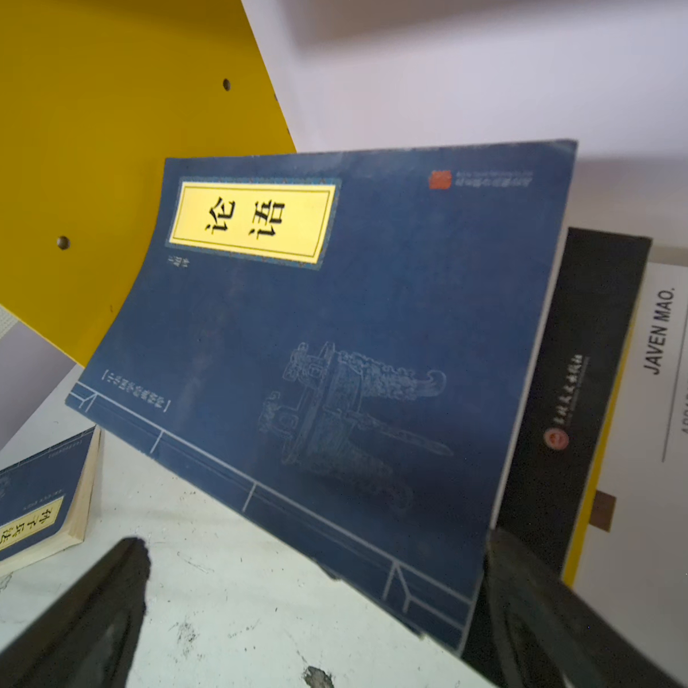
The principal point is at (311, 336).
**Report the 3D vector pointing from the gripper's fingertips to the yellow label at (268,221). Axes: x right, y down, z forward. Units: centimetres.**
[-1.7, -9.5, 7.1]

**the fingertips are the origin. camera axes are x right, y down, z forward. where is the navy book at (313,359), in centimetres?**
[0.2, -4.2, 4.2]

